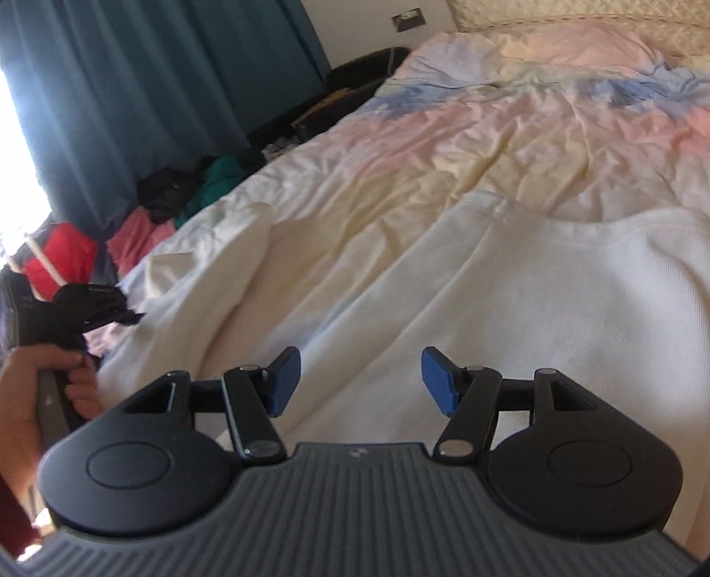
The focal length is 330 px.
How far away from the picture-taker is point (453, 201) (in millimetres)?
330

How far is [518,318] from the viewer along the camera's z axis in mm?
193

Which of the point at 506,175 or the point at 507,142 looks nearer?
the point at 506,175

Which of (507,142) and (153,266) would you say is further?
(153,266)

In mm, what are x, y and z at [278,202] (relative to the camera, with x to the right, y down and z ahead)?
(-135, -123, 516)

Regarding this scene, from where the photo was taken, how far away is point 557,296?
191 mm

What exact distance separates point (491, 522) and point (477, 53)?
854 mm

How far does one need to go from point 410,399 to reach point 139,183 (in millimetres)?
1606

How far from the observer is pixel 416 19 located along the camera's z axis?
43.56 inches

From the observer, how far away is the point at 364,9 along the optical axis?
1.22m

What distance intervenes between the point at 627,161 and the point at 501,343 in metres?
0.27

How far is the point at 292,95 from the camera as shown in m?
1.61

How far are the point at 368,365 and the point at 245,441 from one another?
0.498 feet

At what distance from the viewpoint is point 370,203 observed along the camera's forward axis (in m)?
0.40

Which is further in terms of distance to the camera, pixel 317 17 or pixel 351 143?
pixel 317 17

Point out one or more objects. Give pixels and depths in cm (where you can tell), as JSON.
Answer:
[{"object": "bed", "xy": [555, 133], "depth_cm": 35.6}, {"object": "bright window", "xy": [13, 169]}]

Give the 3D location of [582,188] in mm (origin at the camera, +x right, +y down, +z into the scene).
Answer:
(220, -89, 267)

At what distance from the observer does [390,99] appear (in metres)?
0.75
